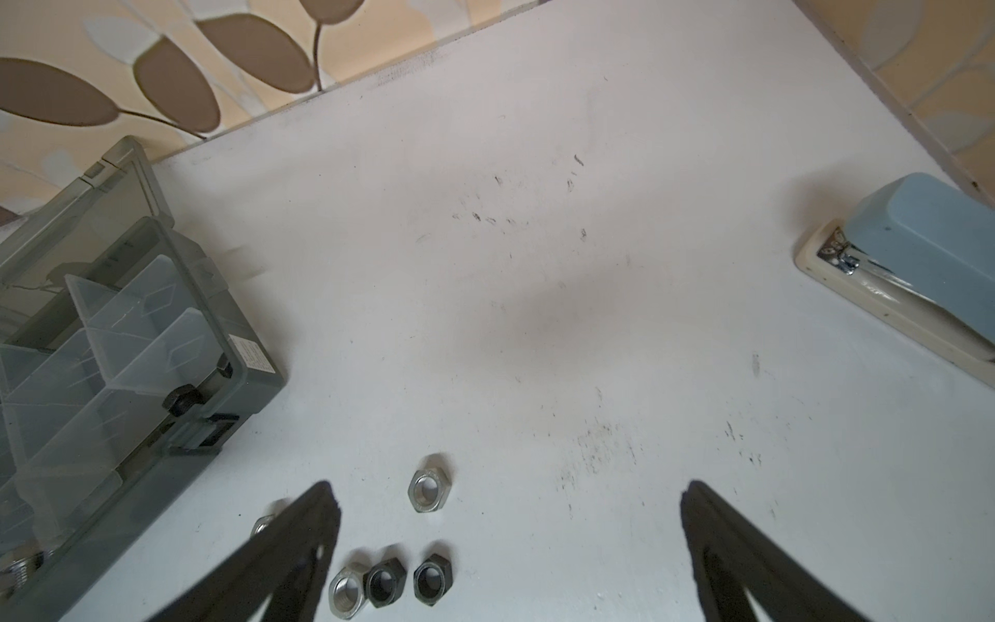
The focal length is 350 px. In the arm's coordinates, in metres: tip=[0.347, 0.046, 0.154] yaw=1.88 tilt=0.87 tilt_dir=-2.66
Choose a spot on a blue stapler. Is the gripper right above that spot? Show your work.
Blue stapler: pixel (915, 242)
Spot straight below the gripper: (551, 479)
Gap right in the image ≈ 0.188 m
Gap up in the image ≈ 0.107 m
Image right, in the arm's axes = (cos(yaw), sin(yaw)) = (cos(1.88), sin(1.88)) = (-0.304, 0.953)
Image up, in the arm's axes = (-sin(yaw), cos(yaw)) = (-0.953, -0.304)
Move = gap right × image right + gap up × image up = 0.188 × (-0.304, 0.953) + 0.107 × (-0.953, -0.304) = (-0.159, 0.147) m
New position = tip + move = (0.347, 0.046) + (-0.159, 0.147) = (0.188, 0.193) m
Length of the move = √((-0.159)² + 0.147²) = 0.217 m
Lined up (within 0.02 m)? 0.217 ≥ 0.02, so no
